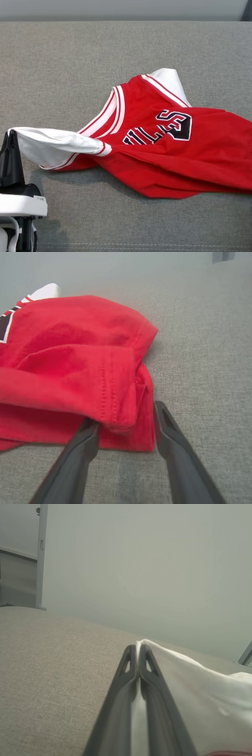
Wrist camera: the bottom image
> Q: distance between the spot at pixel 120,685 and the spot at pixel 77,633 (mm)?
Approx. 338 mm.
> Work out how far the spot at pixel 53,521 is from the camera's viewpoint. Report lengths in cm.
Approx. 65.2 cm.
